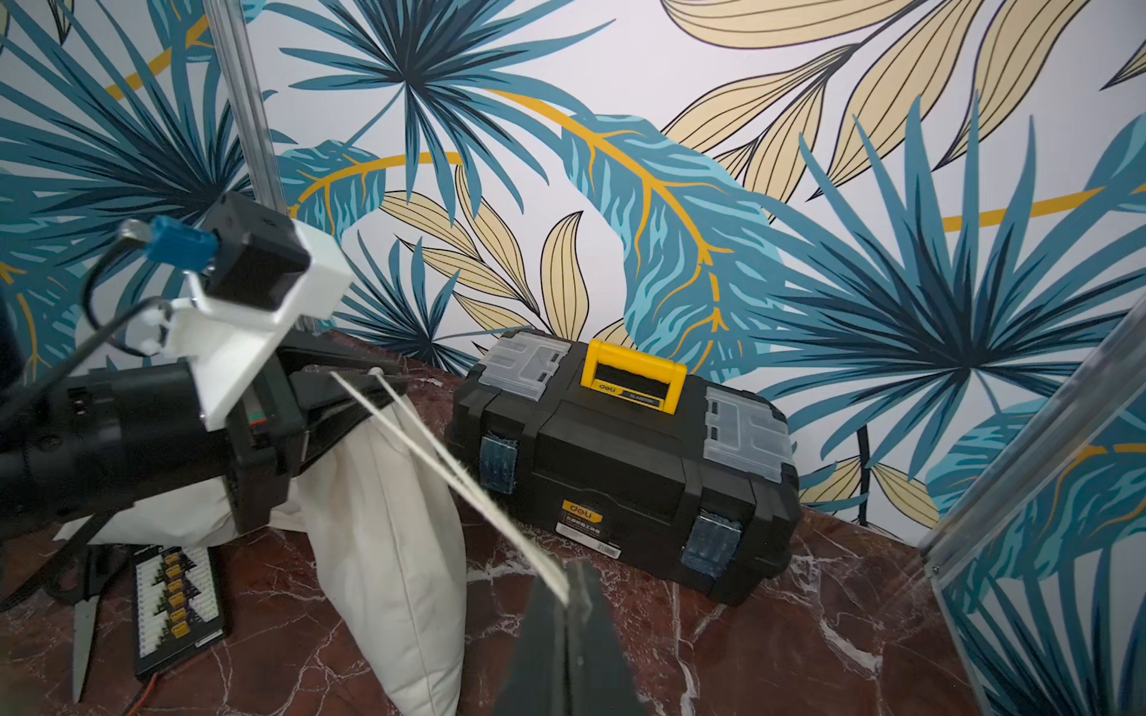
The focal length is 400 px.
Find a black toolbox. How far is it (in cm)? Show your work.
Location: (674, 490)
Edges: (459, 389), (797, 522)
Size in pixels = sqrt((797 - 459)^2 + (522 - 389)^2) = 363 px
Actual size ≈ 39.2 cm
Distance = focal length * actual size / size in pixels = 400 * 39.2 / 363 = 43.2 cm
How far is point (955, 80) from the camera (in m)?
0.403
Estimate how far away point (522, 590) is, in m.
0.484
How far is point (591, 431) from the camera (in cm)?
45.6
